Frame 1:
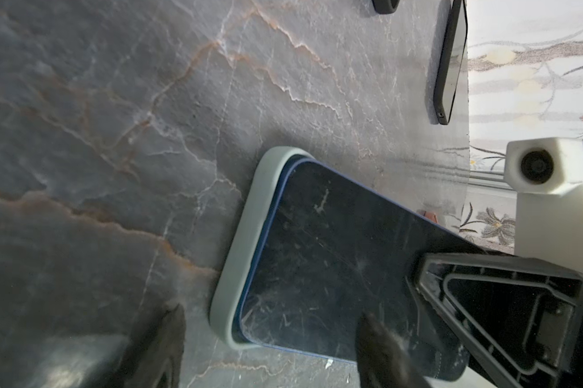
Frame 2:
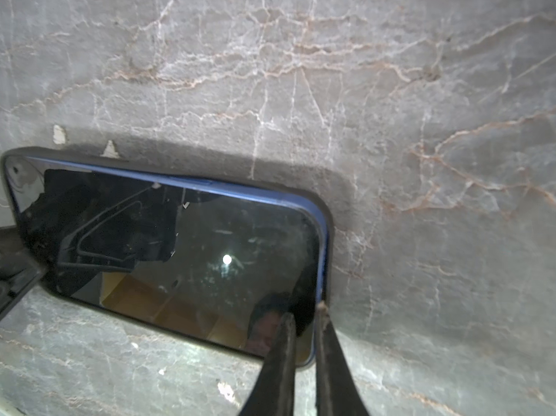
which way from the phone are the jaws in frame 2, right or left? Right
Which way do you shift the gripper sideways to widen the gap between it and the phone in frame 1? Left
